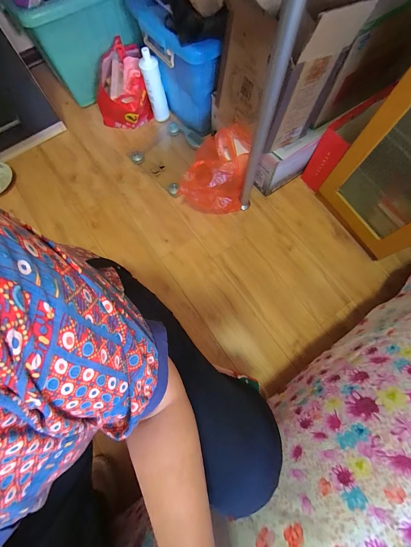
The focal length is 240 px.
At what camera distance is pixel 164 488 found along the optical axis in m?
0.24

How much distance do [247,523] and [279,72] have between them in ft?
2.77

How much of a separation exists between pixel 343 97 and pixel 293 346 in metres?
0.83

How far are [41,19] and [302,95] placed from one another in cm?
94.1

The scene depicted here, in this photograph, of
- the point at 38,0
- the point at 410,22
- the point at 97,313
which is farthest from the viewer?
the point at 38,0

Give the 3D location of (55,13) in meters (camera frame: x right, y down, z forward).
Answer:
(-0.514, -0.891, 0.817)

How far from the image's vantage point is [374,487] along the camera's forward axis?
0.34 meters

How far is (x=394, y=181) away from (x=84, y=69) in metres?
1.23

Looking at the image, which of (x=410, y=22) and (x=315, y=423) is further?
(x=410, y=22)

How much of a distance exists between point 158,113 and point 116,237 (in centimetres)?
59.3

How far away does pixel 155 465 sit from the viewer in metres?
0.25

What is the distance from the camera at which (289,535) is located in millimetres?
341

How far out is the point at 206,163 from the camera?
2.605 feet

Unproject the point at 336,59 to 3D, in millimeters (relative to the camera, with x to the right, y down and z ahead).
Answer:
(330, -540, 601)

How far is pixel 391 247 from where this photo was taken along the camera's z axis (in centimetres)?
78.9

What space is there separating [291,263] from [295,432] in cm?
60.3

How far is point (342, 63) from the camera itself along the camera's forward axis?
62.4 centimetres

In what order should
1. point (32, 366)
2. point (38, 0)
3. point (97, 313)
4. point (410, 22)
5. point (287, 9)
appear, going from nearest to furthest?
point (32, 366) < point (97, 313) < point (287, 9) < point (410, 22) < point (38, 0)

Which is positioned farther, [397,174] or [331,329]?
[331,329]

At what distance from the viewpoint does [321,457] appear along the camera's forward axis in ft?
1.30

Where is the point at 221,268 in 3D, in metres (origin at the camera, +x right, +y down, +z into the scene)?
(0.060, -0.020, 0.903)

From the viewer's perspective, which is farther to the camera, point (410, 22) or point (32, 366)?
point (410, 22)

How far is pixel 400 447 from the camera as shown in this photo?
36.2cm
